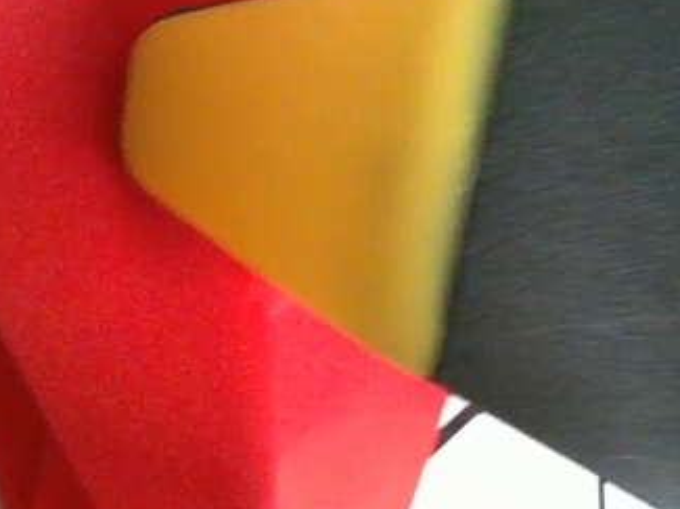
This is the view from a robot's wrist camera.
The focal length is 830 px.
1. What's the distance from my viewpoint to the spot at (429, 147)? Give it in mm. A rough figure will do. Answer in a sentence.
Its depth is about 67 mm.
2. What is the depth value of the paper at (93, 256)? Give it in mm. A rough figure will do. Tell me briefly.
Approximately 90 mm.
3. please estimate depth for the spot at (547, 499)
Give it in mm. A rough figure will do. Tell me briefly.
Depth: 181 mm.
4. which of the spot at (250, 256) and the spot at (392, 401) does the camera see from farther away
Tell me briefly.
Looks like the spot at (392, 401).
